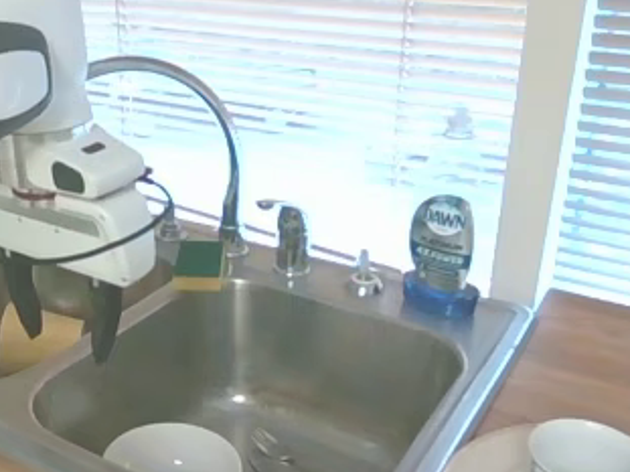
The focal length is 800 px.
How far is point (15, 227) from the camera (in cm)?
70.2
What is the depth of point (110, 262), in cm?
64.2
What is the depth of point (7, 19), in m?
0.556
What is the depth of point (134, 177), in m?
0.635
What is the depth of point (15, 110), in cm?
55.4
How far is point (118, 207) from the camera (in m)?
0.626
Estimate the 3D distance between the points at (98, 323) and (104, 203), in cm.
12.3
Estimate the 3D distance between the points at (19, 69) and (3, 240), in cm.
21.1
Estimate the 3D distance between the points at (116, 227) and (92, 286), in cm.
8.1
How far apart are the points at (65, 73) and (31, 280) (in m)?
0.220
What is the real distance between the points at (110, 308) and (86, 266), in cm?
5.4
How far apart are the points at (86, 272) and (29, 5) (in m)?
0.217
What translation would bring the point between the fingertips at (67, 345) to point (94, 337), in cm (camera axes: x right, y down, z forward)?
3.1, -1.2, -4.7
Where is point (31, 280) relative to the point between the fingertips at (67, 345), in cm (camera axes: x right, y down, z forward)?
-3.4, -6.1, -0.4
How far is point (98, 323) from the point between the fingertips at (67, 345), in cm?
7.3
